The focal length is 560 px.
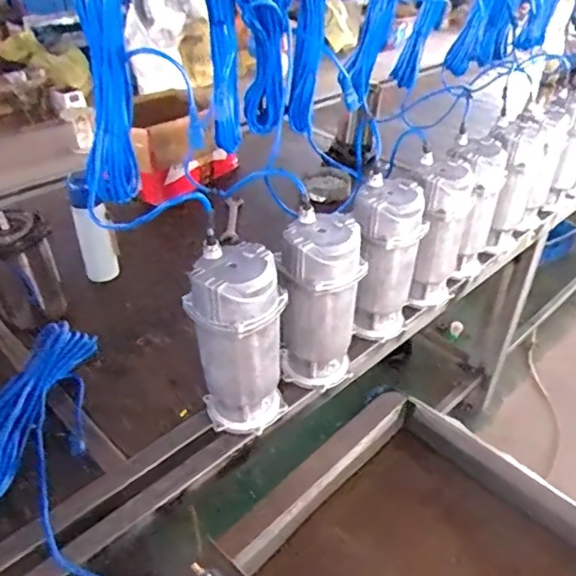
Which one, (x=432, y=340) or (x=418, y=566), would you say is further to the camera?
(x=432, y=340)

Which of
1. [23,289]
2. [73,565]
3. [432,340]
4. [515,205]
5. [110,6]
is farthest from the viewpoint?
[432,340]

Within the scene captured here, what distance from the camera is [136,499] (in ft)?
2.776

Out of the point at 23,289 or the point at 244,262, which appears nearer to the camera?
the point at 244,262

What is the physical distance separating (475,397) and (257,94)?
56.09 inches

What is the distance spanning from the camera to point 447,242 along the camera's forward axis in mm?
1125

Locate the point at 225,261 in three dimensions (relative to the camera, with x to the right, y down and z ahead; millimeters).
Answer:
(-89, -38, 816)

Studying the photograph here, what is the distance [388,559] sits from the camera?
1009mm

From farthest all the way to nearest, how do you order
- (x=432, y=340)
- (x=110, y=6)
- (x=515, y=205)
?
(x=432, y=340) → (x=515, y=205) → (x=110, y=6)

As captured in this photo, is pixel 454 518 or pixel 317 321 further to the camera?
pixel 454 518

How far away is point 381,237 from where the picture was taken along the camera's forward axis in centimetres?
98.1

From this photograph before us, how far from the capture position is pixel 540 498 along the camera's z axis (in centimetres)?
94.3

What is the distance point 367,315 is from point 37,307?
730 mm

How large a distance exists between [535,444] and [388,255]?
4.113 feet

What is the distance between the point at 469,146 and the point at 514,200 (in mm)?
228

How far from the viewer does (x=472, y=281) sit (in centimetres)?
133.6

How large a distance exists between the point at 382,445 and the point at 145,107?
1309mm

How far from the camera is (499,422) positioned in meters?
1.997

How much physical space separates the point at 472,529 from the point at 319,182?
3.335 ft

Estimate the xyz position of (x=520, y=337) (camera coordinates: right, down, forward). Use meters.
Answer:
(0.931, 0.200, 2.204)

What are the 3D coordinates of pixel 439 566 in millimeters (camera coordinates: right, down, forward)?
(275, 507, 996)

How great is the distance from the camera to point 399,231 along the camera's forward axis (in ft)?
3.161

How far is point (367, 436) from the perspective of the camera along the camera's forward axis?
0.941 metres
